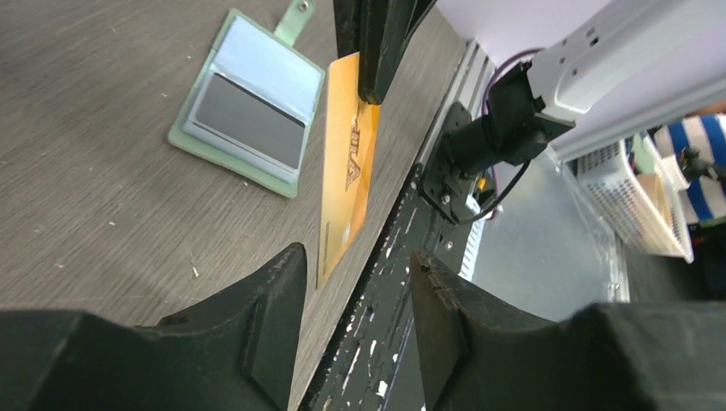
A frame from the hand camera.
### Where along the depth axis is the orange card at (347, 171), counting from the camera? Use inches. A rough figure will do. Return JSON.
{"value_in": 5}

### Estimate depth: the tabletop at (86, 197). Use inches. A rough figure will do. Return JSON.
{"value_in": 9}

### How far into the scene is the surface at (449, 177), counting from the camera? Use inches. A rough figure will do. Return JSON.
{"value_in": 18}

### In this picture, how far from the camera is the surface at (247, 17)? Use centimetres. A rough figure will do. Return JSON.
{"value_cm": 34}

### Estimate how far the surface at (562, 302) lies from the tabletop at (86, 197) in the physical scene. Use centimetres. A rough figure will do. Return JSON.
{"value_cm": 60}

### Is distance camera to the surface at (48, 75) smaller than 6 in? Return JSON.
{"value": false}

